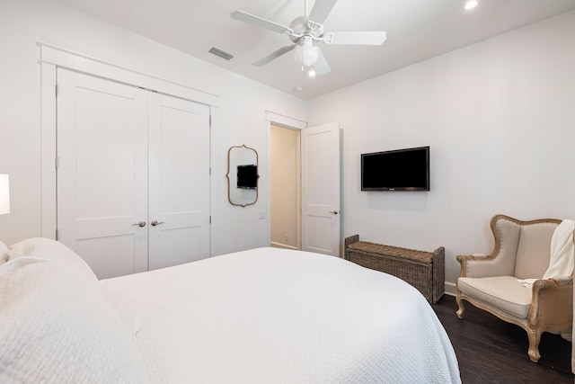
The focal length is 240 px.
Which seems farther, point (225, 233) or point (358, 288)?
point (225, 233)

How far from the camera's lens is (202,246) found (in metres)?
3.04

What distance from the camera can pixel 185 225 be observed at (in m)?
2.91

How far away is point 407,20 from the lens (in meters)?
2.31

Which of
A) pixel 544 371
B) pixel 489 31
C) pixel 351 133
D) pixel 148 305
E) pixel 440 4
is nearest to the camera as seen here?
pixel 148 305

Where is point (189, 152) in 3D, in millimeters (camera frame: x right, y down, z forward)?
(-1182, -475, 2941)

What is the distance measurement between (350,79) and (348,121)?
2.00ft

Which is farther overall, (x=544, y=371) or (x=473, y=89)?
(x=473, y=89)

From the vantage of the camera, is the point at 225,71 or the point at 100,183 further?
the point at 225,71

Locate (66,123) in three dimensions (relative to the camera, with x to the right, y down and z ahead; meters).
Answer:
(-1.94, -0.60, 2.15)

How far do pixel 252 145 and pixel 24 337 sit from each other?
10.7ft

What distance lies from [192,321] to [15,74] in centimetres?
245

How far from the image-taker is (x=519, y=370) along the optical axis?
172 cm

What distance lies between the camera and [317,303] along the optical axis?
1166 millimetres

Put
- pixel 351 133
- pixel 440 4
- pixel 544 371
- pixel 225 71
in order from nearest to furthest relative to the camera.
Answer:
pixel 544 371, pixel 440 4, pixel 225 71, pixel 351 133

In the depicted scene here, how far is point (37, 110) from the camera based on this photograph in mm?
2016

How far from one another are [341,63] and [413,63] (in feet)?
3.10

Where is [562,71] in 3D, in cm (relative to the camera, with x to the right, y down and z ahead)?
(258, -113, 229)

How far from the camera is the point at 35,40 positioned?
2010mm

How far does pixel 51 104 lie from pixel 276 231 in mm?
3960

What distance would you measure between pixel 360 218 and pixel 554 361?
2285 mm

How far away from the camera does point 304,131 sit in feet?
14.0

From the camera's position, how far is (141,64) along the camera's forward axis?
2580mm
